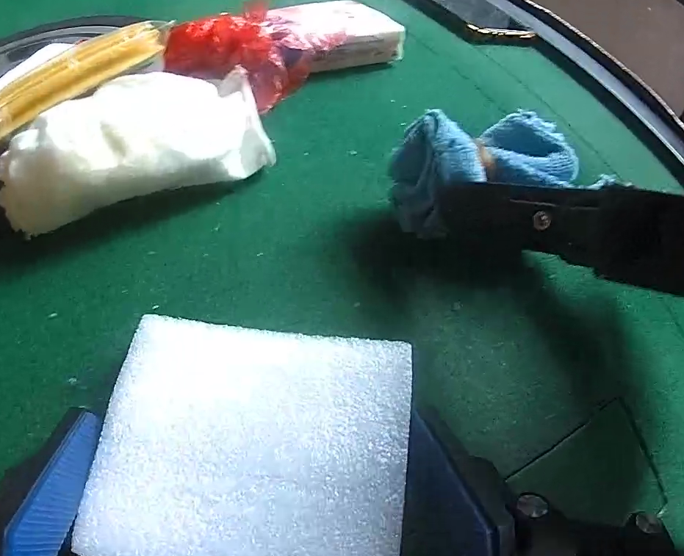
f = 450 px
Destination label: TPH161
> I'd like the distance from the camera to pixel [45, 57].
about 8.0 inches
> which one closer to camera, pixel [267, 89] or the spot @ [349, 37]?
pixel [267, 89]
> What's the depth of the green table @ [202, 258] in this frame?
about 5.9 inches
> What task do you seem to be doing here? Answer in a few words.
Holding a foam block while sorting tabletop items
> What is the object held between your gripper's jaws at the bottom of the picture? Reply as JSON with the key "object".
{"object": "white foam block"}
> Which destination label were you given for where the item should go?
The destination label is TPH161.
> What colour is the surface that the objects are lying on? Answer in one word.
Green
